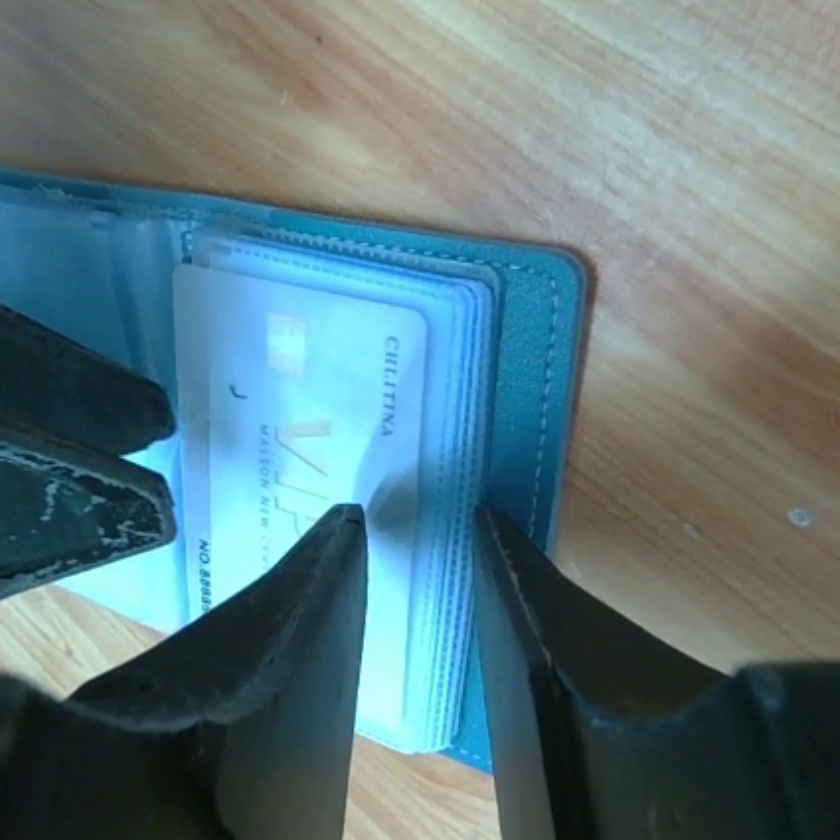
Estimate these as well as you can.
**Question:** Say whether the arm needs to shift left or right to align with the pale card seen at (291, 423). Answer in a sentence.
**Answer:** For the pale card seen at (291, 423), it's left.

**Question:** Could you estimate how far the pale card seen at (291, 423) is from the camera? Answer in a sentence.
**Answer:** The camera is 0.157 m from the pale card seen at (291, 423).

